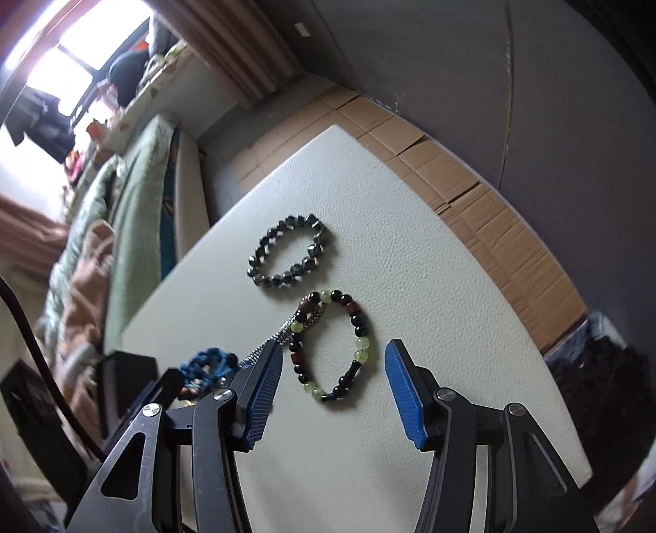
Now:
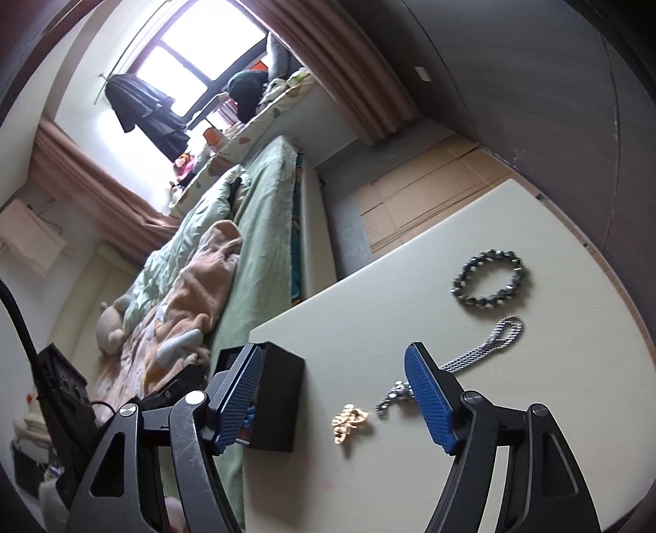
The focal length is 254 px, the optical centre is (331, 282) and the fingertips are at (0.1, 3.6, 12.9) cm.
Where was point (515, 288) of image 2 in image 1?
[313, 260]
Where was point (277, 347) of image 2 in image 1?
[124, 354]
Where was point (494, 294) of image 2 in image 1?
[288, 271]
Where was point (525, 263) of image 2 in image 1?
[332, 224]
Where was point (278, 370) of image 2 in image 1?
[131, 375]
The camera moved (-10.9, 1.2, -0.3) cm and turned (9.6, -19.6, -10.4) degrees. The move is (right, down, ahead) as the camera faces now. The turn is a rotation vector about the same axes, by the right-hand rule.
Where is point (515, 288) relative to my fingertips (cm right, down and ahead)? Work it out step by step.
Match in image 1: (313, 260)
Lens distortion: too large to triangulate
Depth ≈ 17.5 cm
Right of the camera ≈ 15.8 cm
Down from the camera ≈ 0.5 cm
Offset = (right, down, depth) − fingertips = (15.8, 0.5, 17.5) − (0.1, 3.6, 12.9) = (15.7, -3.1, 4.6) cm
Between the fingers? no
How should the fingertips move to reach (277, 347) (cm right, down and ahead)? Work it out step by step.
Match in image 1: (124, 354)
Lens distortion: too large to triangulate
Depth ≈ 26.4 cm
Right of the camera ≈ -5.9 cm
Down from the camera ≈ 7.1 cm
Offset = (right, down, depth) − fingertips = (-5.9, 7.1, 26.4) − (0.1, 3.6, 12.9) = (-6.0, 3.5, 13.5) cm
Between the fingers? no
